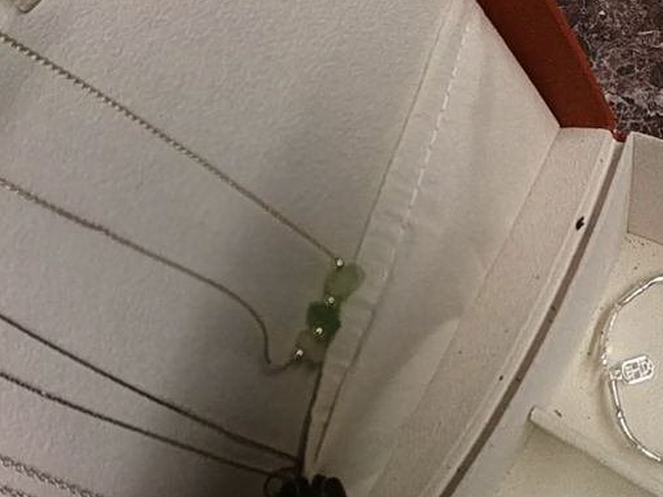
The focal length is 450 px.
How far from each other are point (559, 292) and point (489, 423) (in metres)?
0.038

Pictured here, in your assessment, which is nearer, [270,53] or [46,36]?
[46,36]

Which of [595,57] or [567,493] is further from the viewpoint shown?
[595,57]

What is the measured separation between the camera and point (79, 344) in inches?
2.44

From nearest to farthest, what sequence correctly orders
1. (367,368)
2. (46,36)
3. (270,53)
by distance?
(46,36)
(270,53)
(367,368)

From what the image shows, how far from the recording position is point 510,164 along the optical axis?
113 mm

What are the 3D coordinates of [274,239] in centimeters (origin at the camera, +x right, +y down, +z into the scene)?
(-1.0, -0.2, 8.1)

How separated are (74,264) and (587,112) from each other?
132mm

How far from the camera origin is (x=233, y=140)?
0.241 feet

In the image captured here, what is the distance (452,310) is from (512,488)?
0.079 m

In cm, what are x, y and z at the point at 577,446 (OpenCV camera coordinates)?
(8.3, 6.5, 12.5)

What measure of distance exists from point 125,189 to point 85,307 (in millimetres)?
20

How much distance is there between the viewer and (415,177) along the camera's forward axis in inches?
3.84

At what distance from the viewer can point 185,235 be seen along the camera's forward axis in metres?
0.071

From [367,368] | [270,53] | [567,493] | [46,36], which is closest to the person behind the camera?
[46,36]

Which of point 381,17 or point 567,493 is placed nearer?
point 381,17

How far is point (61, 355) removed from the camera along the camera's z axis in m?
0.060

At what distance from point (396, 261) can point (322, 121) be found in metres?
0.034

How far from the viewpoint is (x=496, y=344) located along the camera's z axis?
4.21 inches

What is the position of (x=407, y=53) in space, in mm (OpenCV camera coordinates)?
(17, -42, 91)

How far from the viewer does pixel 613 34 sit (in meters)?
0.196

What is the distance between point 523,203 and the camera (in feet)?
0.391

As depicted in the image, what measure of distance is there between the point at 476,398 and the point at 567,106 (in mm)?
86
